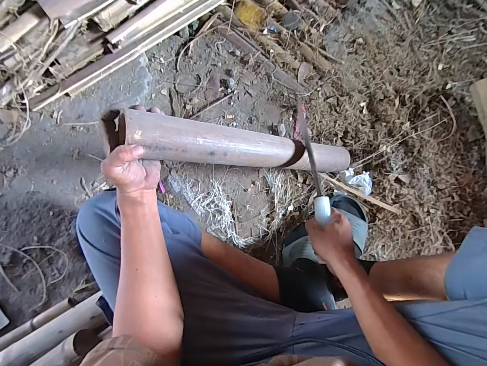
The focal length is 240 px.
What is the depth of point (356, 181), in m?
0.70
